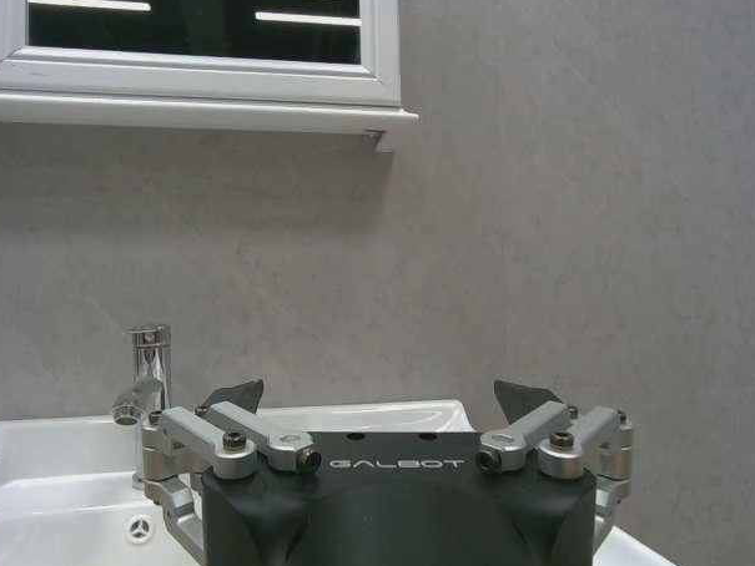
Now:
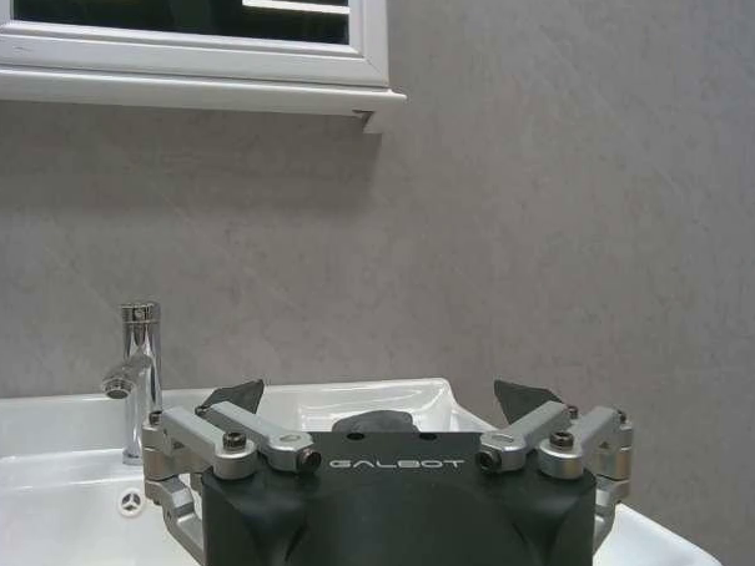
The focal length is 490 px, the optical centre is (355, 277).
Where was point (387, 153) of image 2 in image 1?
[399, 172]
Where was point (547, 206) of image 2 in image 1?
[562, 223]
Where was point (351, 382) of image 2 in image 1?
[363, 403]
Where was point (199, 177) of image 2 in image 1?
[210, 197]
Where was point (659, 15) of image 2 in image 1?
[676, 28]
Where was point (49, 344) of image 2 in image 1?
[60, 365]
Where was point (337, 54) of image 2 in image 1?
[349, 74]
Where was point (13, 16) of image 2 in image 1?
[28, 42]
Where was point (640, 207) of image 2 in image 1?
[659, 224]
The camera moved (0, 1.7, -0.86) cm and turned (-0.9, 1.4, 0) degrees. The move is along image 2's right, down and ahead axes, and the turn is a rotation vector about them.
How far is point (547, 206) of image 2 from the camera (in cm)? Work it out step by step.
Match in image 1: (562, 223)
Lens distortion: small
Without the rotation = (562, 223) rotated by (0.9, -1.4, 0) degrees = (548, 216)
Disparity in y = 216 - 206 = 10 px
Pixels from centre = 216 - 277 = -61 px
Depth = (focal length * move down - pixels from centre * move ahead) / disparity = (490 * 1.7 - (-61) * (-0.86)) / 10 = (833 - 52.46) / 10 = 780.54 / 10 = 78.1 cm
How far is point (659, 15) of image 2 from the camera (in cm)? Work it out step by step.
Match in image 1: (676, 28)
Lens distortion: small
Without the rotation = (676, 28) rotated by (0.9, -1.4, 0) degrees = (662, 22)
Disparity in y = 22 - 15 = 7 px, too small to triangulate
Depth ~ 81.6 cm
